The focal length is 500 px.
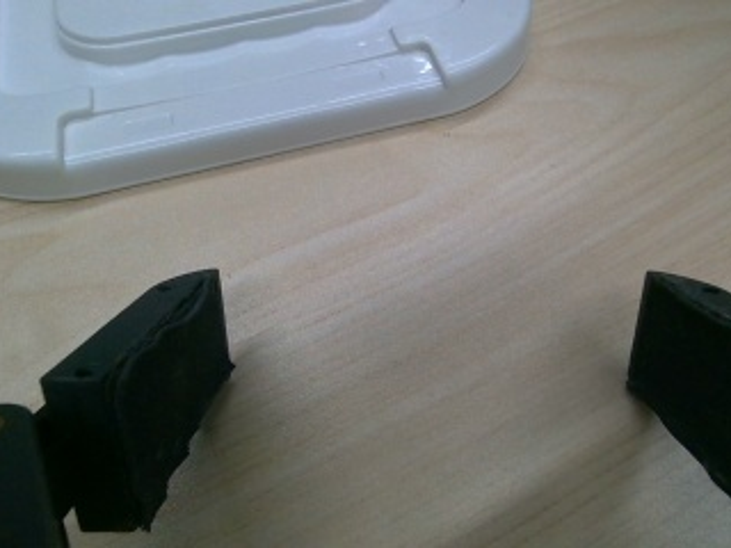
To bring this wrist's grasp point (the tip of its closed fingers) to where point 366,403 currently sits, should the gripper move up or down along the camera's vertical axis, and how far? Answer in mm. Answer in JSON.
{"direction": "down", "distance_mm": 18}

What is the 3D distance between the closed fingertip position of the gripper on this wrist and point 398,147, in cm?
4.5

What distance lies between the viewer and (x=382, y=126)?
0.13m

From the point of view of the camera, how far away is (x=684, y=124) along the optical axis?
0.13m

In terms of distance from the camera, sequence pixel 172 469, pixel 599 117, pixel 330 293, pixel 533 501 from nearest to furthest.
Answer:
pixel 172 469
pixel 533 501
pixel 330 293
pixel 599 117

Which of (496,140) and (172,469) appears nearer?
(172,469)

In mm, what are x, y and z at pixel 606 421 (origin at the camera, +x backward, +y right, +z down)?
(-96, 48, 29)

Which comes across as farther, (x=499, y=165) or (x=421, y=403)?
(x=499, y=165)

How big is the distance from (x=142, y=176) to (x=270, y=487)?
81 millimetres

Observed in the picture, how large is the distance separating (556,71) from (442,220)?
0.06 m

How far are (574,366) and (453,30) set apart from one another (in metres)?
0.09

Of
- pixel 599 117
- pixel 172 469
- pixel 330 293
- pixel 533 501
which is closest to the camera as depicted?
pixel 172 469

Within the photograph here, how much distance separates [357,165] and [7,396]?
0.09m

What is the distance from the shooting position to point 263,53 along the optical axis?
138 mm

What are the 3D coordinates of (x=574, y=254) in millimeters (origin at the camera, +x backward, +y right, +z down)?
(-114, 49, -5)

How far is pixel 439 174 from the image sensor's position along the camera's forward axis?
0.13 meters

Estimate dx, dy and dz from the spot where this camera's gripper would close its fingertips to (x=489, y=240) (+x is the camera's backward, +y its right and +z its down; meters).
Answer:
(-0.003, 0.015, -0.015)

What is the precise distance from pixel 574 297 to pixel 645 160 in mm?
47

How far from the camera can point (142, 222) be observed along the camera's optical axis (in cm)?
12.2

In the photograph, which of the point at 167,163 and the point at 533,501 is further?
the point at 167,163

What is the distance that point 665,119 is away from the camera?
132mm

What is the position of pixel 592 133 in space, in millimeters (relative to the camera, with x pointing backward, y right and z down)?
(-130, 61, -38)

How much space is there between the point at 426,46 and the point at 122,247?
9.2 cm

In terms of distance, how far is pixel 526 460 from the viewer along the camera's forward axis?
9.3cm

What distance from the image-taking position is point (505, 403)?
9.8 centimetres

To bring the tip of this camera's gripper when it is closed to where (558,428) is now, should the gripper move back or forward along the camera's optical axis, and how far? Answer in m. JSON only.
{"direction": "back", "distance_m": 0.017}

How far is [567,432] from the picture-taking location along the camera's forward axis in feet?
0.31
